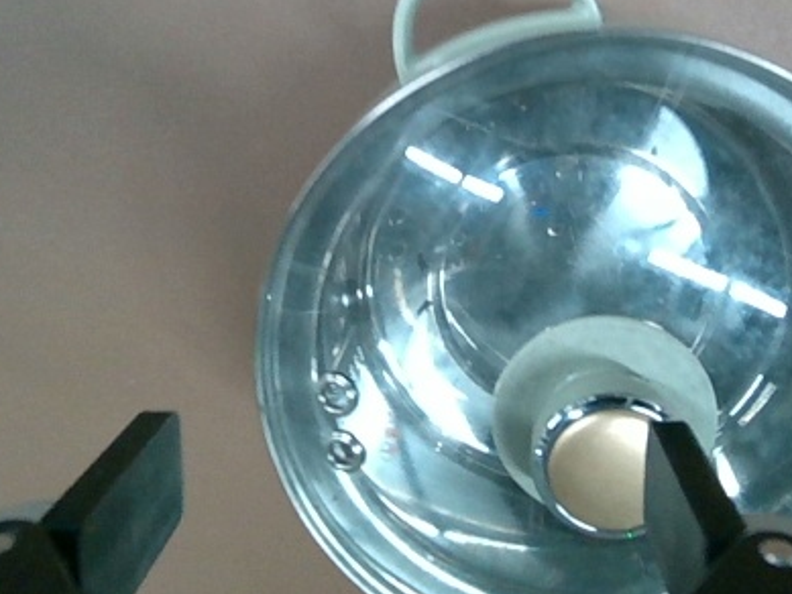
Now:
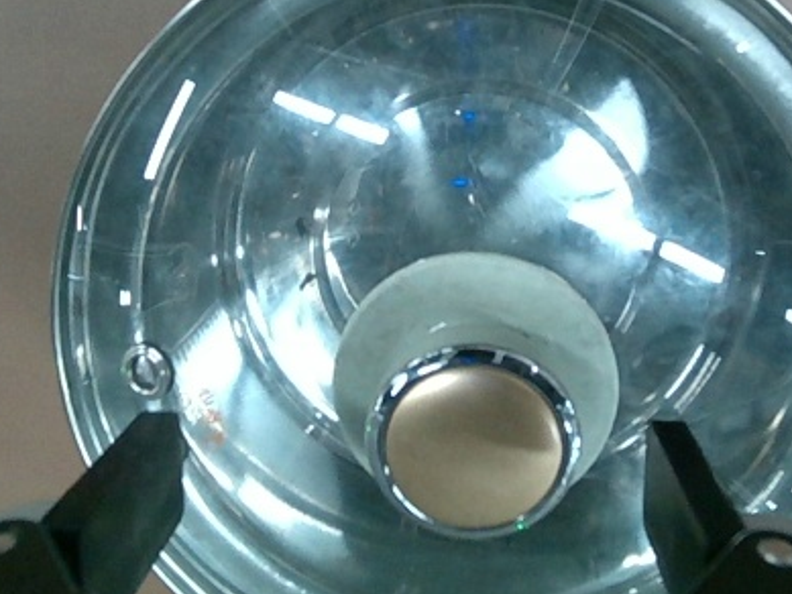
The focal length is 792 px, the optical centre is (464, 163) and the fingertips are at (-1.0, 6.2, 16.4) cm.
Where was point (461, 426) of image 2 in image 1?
[606, 455]
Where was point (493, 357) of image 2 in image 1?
[625, 401]
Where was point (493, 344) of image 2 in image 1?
[625, 392]
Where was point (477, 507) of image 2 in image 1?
[619, 515]
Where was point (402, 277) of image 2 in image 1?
[548, 337]
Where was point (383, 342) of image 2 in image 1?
[540, 391]
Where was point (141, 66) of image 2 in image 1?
[326, 165]
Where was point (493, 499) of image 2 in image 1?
[631, 508]
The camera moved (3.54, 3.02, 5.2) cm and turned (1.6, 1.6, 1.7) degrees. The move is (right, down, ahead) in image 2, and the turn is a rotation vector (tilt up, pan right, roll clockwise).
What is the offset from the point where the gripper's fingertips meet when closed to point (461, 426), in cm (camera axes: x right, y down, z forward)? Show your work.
Same point in image 1: (606, 455)
Lens distortion: small
Corrected for the turn = (606, 455) rotated by (-1.6, -1.6, -1.7) degrees = (594, 475)
Disparity in x = 594 − 461 = 133 px
Pixels from centre = 594 − 464 = 130 px
Depth = (focal length × move right − pixels from centre × move ahead) ÷ disparity = (792 × 3.54 − 130 × 5.2) ÷ 133 = (2803.68 − 676) ÷ 133 = 2127.68 ÷ 133 = 16.0 cm
Right of the camera = (x − centre x) × depth ÷ focal length = (461 − 464) × 16.0 ÷ 792 = -0.1 cm
Down from the camera = (y − centre y) × depth ÷ focal length = (426 − 163) × 16.0 ÷ 792 = 5.3 cm
From the fingertips = (right, down, depth) − fingertips = (-0.1, 5.3, 16.0) − (-1.0, 6.2, 16.4) = (0.9, -0.9, -0.4) cm
If I closed now, would that point be between the fingertips? yes
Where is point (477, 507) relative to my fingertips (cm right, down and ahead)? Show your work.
Same point in image 1: (619, 515)
Lens distortion: small
Corrected for the turn = (619, 515) rotated by (-1.6, -1.6, -1.7) degrees = (609, 535)
Disparity in x = 609 − 477 = 132 px
Pixels from centre = 609 − 464 = 145 px
Depth = (focal length × move right − pixels from centre × move ahead) ÷ disparity = (792 × 3.54 − 145 × 5.2) ÷ 132 = (2803.68 − 754) ÷ 132 = 2049.68 ÷ 132 = 15.5 cm
Right of the camera = (x − centre x) × depth ÷ focal length = (477 − 464) × 15.5 ÷ 792 = 0.3 cm
Down from the camera = (y − centre y) × depth ÷ focal length = (507 − 163) × 15.5 ÷ 792 = 6.7 cm
From the fingertips = (right, down, depth) − fingertips = (0.3, 6.7, 15.5) − (-1.0, 6.2, 16.4) = (1.3, 0.5, -0.9) cm
If I closed now, would that point be between the fingertips? yes
